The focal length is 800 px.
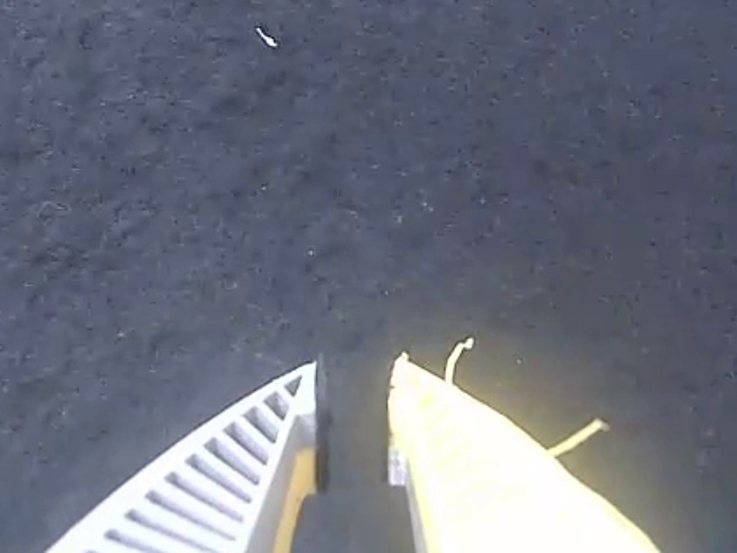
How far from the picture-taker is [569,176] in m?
0.209

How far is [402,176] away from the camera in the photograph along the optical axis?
0.203m

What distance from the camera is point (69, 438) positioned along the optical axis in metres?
0.171

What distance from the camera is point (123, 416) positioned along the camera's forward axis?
0.568 ft

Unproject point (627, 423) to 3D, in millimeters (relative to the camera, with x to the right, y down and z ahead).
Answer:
(58, 33, 181)

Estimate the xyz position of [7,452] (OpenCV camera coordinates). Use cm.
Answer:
(-7.4, 3.6, 16.9)

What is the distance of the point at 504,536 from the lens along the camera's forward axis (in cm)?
8.6

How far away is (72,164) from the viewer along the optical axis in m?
0.200

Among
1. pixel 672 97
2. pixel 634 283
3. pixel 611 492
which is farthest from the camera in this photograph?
pixel 672 97

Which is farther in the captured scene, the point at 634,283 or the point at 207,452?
the point at 634,283

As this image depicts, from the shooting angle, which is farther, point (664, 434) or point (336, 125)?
point (336, 125)

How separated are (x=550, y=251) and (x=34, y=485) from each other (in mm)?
125

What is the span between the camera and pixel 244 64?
8.52 inches

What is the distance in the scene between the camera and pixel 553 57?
0.227 m

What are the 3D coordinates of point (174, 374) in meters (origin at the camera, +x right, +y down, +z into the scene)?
(-0.042, 0.021, 0.178)

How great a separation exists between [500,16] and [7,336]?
0.157 m

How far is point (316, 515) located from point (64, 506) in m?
0.050

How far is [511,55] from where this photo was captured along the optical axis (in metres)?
0.226

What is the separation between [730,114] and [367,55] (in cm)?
10.5

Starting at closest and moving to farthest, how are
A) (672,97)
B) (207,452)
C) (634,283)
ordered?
(207,452)
(634,283)
(672,97)

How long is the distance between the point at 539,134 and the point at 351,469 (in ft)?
0.341

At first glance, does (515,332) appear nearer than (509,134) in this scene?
Yes

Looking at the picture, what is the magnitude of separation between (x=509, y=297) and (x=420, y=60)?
0.076 m
